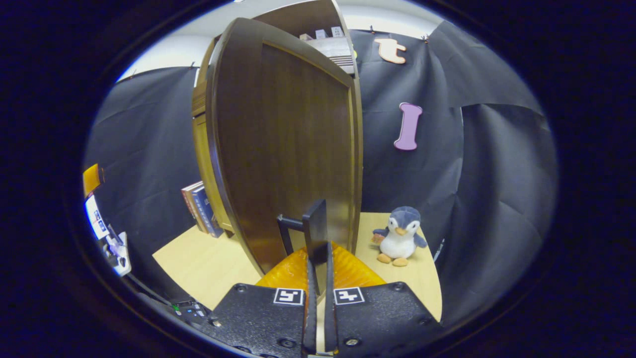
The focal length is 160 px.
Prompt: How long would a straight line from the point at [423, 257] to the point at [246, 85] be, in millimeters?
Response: 670

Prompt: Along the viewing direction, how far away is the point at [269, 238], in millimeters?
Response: 142

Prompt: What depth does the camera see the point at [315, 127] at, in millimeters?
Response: 187

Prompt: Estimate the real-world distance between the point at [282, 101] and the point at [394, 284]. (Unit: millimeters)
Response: 184

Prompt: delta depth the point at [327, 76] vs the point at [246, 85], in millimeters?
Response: 95

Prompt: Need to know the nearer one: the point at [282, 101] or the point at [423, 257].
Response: point at [282, 101]

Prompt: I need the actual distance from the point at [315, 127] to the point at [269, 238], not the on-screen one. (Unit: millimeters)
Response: 156

